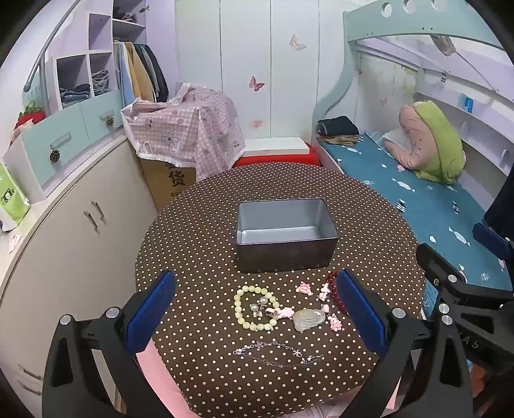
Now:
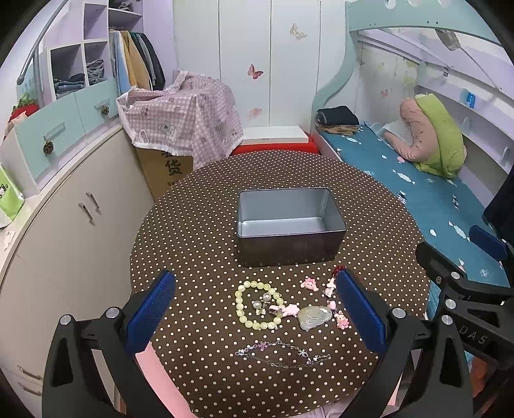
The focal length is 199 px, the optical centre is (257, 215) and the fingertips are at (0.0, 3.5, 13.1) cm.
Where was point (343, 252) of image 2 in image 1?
[338, 259]
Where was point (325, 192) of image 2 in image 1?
[320, 202]
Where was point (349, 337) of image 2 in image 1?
[342, 339]
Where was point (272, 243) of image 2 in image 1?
[269, 250]
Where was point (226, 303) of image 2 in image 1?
[225, 306]
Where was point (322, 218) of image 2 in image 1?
[318, 227]
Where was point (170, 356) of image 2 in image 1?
[172, 354]
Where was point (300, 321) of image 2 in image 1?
[295, 323]
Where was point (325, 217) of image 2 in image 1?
[321, 226]
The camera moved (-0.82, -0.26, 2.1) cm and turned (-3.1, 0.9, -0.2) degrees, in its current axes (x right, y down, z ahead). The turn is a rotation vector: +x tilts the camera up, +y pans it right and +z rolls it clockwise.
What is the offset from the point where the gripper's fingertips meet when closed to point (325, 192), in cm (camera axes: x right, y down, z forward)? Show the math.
Same point in image 1: (320, 202)
Lens distortion: small
Without the rotation = (320, 202) rotated by (3.1, -0.9, 0.2) degrees = (317, 191)
Shift in x = 317 - 325 = -8 px, too small to triangulate
Depth by eye ≈ 31.0 cm
Right of the camera ≈ 11.1 cm
Down from the camera ≈ -3.9 cm
From the fingertips = (right, down, depth) - fingertips = (11.1, -3.9, 31.0) - (0.0, 3.5, 13.1) = (11.1, -7.4, 17.9) cm
Between the fingers? no
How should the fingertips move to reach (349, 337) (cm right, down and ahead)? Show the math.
Same point in image 1: (342, 339)
Lens distortion: too large to triangulate
Depth by eye ≈ 19.9 cm
Right of the camera ≈ 11.7 cm
Down from the camera ≈ 15.5 cm
From the fingertips = (right, down, depth) - fingertips = (11.7, 15.5, 19.9) - (0.0, 3.5, 13.1) = (11.7, 12.0, 6.8) cm
Between the fingers? no
